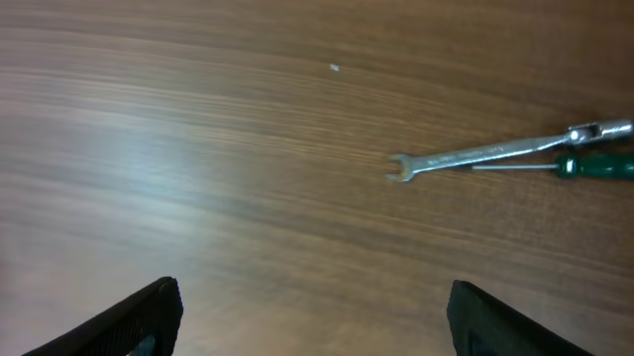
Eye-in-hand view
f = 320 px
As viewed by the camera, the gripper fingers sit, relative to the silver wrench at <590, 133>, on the left.
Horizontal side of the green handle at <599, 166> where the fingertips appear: left
